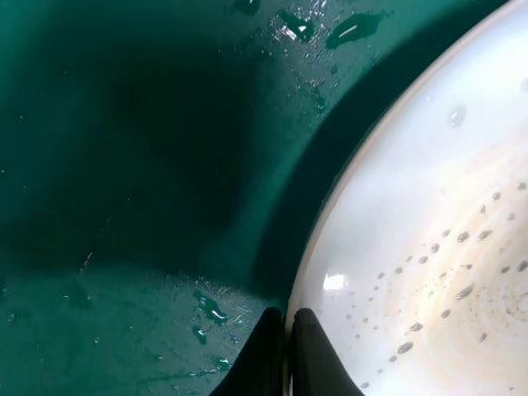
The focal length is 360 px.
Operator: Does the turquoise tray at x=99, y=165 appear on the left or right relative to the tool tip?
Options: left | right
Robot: left
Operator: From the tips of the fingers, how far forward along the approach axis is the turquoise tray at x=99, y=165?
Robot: 1.0 cm.
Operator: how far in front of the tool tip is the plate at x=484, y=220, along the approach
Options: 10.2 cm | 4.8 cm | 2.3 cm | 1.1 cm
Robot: 2.3 cm
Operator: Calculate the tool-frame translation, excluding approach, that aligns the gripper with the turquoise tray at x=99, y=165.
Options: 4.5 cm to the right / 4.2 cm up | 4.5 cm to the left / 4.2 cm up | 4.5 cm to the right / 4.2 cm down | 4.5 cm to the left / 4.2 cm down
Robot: 4.5 cm to the left / 4.2 cm up
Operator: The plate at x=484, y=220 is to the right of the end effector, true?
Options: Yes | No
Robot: Yes
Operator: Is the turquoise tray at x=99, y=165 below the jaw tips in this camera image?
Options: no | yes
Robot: no
